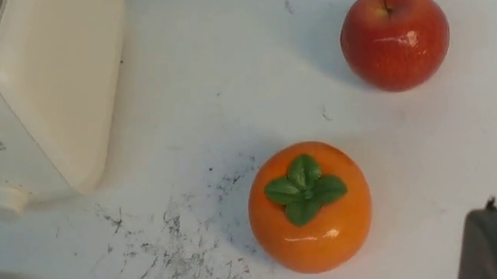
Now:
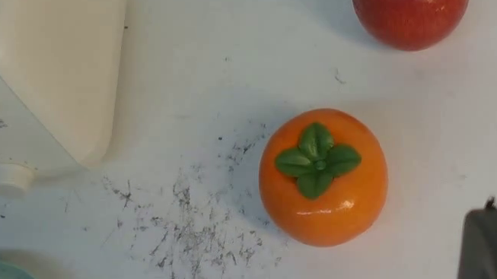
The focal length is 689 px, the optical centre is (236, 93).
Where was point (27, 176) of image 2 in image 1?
[22, 200]
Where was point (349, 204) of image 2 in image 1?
[335, 231]
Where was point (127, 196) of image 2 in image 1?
[118, 223]
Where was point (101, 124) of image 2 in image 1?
[96, 151]
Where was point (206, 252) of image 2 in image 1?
[195, 277]
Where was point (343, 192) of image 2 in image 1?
[330, 220]
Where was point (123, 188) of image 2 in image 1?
[115, 215]
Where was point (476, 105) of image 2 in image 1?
[455, 144]
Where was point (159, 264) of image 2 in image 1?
out of view
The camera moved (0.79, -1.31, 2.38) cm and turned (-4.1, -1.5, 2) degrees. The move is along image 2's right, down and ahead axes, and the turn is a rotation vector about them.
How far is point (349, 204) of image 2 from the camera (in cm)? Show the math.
Match in image 1: (335, 231)
Lens distortion: small
Corrected for the turn = (335, 231) rotated by (4.1, 1.5, -2) degrees = (356, 177)
Disparity in y = 177 − 204 = -27 px
Pixels from centre = 177 − 93 = 84 px
Depth = (focal length × move down − pixels from centre × move ahead) ÷ disparity = (689 × (-1.31) − 84 × 2.38) ÷ (-27) = (-902.59 − 199.92) ÷ (-27) = -1102.51 ÷ (-27) = 40.8 cm
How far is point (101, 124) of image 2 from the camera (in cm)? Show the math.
Match in image 1: (96, 151)
Lens distortion: small
Corrected for the turn = (96, 151) rotated by (4.1, 1.5, -2) degrees = (116, 106)
Disparity in y = 106 − 124 = -18 px
Pixels from centre = 106 − 93 = 13 px
Depth = (focal length × move down − pixels from centre × move ahead) ÷ disparity = (689 × (-1.31) − 13 × 2.38) ÷ (-18) = (-902.59 − 30.94) ÷ (-18) = -933.53 ÷ (-18) = 51.9 cm
